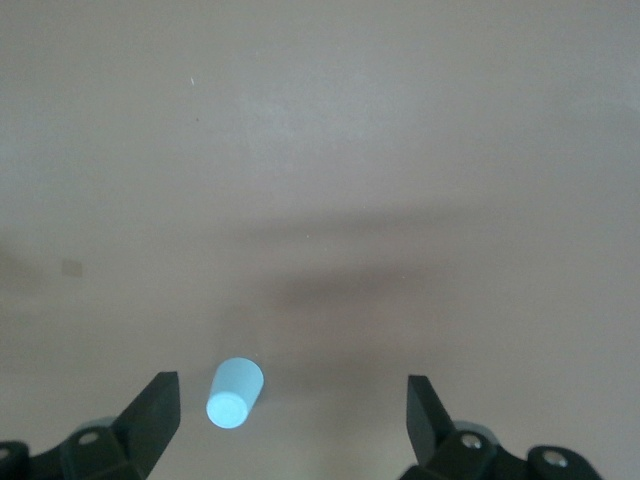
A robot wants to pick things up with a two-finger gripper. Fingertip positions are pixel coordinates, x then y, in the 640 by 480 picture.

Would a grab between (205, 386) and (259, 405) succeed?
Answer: Yes

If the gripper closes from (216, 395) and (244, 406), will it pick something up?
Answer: No

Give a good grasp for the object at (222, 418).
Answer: [[204, 386], [260, 405]]

